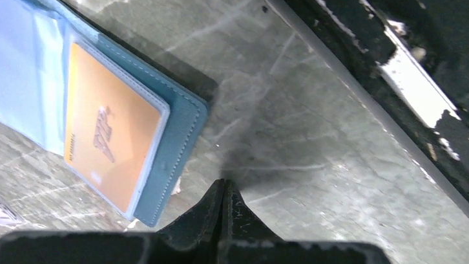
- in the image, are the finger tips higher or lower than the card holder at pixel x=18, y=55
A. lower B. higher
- A
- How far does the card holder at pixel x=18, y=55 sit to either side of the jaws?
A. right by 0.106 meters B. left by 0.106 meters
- B
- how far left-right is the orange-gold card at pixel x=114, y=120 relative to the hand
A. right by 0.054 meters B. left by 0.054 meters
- B
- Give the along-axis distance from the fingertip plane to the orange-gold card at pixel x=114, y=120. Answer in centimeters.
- 1.7 centimeters
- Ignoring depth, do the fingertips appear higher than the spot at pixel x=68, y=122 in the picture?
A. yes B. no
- B
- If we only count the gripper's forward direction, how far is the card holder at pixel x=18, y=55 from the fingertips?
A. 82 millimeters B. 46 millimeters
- B
